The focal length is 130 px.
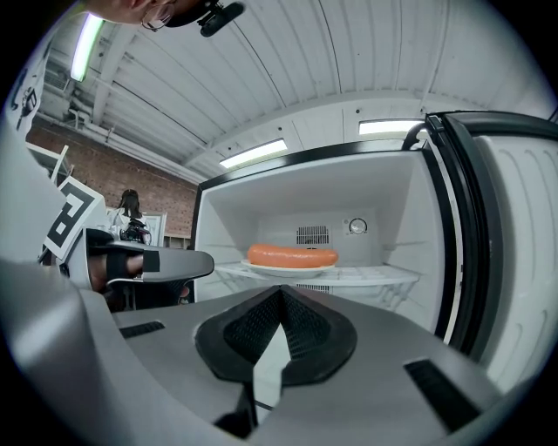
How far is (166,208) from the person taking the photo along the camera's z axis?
7.076 ft

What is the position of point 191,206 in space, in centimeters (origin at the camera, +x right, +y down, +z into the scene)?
(-201.5, -36.2, 269.1)

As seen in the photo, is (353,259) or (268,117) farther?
(268,117)

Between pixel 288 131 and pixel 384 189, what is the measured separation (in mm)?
2153

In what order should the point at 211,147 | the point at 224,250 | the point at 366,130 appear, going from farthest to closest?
1. the point at 211,147
2. the point at 366,130
3. the point at 224,250

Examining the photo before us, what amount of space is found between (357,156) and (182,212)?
10.532ft

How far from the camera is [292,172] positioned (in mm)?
176

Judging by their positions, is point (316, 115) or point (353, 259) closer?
point (353, 259)

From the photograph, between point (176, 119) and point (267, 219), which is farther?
point (176, 119)

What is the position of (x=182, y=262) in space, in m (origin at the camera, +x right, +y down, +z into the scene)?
(-0.087, 0.037, 0.101)

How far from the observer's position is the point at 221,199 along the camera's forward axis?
25.7cm

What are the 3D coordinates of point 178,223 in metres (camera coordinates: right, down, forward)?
(-2.113, 0.036, 2.370)

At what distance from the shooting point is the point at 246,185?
21.3 centimetres

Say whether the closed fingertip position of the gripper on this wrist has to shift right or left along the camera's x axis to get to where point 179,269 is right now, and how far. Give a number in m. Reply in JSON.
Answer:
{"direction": "left", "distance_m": 0.081}

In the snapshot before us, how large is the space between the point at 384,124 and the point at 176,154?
3.54 meters

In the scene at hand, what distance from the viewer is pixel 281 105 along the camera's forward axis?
138.0cm

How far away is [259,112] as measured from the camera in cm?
149.3

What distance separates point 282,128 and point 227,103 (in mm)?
870

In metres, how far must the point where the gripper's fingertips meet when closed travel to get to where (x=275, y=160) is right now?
0.16

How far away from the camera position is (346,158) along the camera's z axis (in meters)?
0.14

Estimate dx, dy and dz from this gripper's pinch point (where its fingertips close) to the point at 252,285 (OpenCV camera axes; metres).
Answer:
(-0.068, 0.125, 0.236)

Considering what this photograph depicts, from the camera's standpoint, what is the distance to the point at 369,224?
0.28 m

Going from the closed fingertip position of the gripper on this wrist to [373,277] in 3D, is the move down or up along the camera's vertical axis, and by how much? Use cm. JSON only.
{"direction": "down", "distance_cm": 2.3}

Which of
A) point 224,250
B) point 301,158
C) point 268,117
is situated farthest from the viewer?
point 268,117

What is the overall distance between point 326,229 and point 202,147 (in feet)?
8.00

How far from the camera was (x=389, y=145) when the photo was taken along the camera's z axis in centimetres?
12.1

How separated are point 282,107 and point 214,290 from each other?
201.2 centimetres
